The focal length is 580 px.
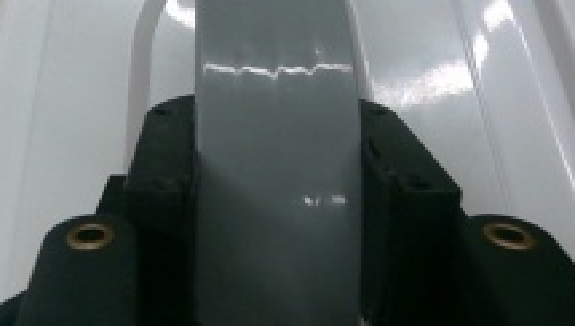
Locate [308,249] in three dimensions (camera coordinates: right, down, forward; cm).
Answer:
(0.2, 1.1, 7.7)

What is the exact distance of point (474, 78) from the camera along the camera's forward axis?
12.1 centimetres

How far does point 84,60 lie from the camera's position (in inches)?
5.38

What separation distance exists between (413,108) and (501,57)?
0.84 inches

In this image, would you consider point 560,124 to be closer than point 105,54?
Yes

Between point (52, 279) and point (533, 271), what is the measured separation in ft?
0.17

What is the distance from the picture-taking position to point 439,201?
7.2 cm

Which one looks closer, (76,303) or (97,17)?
(76,303)

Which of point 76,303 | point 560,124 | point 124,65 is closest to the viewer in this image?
point 76,303

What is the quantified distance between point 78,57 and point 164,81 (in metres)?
0.03

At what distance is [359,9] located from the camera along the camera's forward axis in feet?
0.46

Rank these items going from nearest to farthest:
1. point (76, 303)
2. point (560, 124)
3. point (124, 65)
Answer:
point (76, 303) → point (560, 124) → point (124, 65)

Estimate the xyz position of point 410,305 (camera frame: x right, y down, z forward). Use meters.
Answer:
(0.015, 0.017, 0.076)

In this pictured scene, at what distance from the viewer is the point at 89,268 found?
0.06 m

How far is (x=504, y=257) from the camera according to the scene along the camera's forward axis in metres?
0.07

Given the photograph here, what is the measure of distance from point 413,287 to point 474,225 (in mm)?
11

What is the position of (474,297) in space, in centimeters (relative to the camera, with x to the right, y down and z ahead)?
(1.9, 1.4, 6.6)

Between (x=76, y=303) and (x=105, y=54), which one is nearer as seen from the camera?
(x=76, y=303)

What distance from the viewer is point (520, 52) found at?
0.401 feet

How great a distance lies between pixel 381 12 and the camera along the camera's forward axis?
0.14 meters

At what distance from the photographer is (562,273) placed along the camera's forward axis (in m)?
0.07

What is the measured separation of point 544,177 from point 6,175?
0.10 m

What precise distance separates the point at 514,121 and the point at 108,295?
0.273 feet
